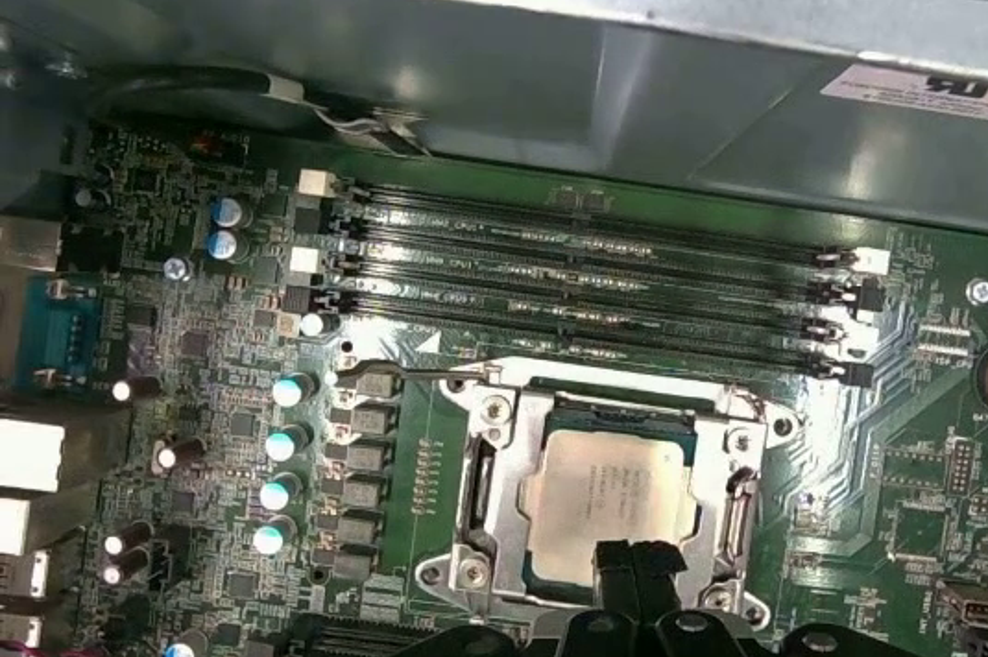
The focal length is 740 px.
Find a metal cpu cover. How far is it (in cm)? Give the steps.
Location: (547, 489)
Edge pixels: (462, 480), (754, 519)
Size in pixels = √((754 − 462)² + (519 − 480)²) = 295 px
Real size ≈ 8.2 cm
Distance = focal length × real size / size in pixels = 740 × 8.2 / 295 = 20.6 cm
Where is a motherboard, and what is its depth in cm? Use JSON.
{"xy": [403, 379], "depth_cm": 20.8}
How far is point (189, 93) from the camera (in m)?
0.167
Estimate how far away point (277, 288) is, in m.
0.207
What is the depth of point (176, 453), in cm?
19.6
